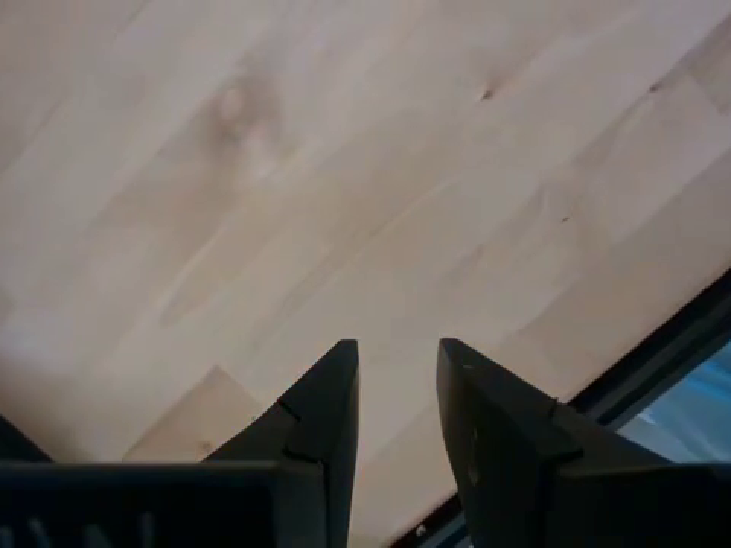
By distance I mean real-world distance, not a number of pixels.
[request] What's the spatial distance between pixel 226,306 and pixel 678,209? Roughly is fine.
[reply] 23 centimetres
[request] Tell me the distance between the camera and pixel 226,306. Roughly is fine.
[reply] 25 centimetres
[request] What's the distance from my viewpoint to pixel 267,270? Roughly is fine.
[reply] 24 centimetres
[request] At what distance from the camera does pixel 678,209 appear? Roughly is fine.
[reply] 24 centimetres
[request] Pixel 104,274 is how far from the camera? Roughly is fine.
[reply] 24 centimetres
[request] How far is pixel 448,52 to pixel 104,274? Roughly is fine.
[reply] 20 centimetres
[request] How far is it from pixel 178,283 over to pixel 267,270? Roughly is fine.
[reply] 5 centimetres
